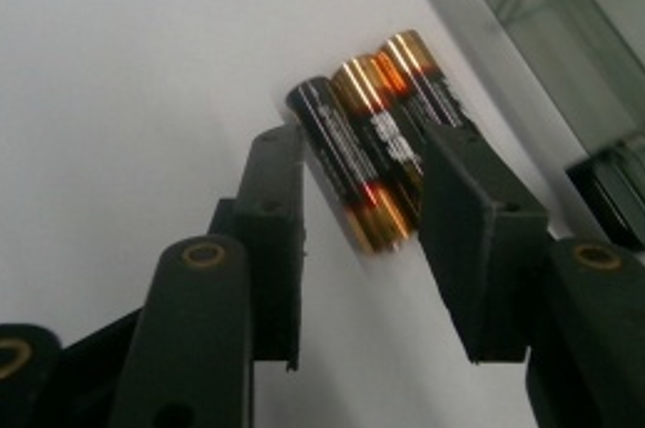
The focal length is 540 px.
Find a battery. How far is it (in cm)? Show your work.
Position in the image: (382, 225)
Endpoints: (306, 81), (392, 246)
Size in pixels = √((392 − 306)² + (246 − 81)²) = 186 px
Real size ≈ 4.9 cm
Distance from the camera = focal length × real size / size in pixels = 540 × 4.9 / 186 = 14.2 cm
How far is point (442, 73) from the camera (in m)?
0.15
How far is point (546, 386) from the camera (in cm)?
6.9
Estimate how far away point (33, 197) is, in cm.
15.5
